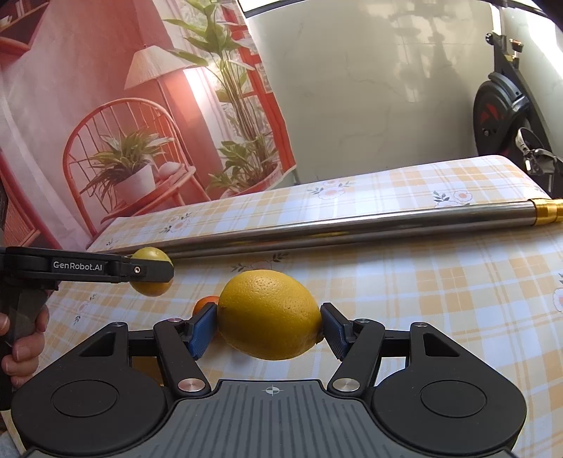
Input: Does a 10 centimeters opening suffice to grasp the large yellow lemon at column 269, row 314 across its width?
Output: yes
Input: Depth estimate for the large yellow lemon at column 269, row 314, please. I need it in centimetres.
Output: about 11.8 centimeters
